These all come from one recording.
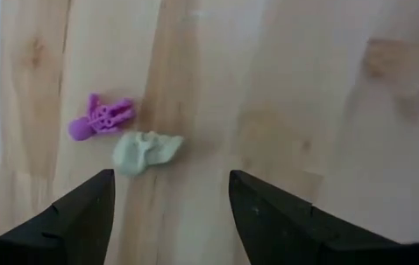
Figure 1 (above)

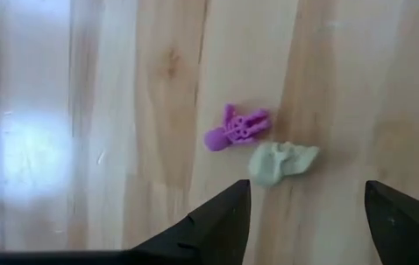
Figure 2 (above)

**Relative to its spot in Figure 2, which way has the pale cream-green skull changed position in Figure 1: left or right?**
Left.

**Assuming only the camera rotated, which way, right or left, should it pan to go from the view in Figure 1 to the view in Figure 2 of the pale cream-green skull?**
Left.

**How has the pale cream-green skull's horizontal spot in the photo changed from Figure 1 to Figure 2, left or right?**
Right.

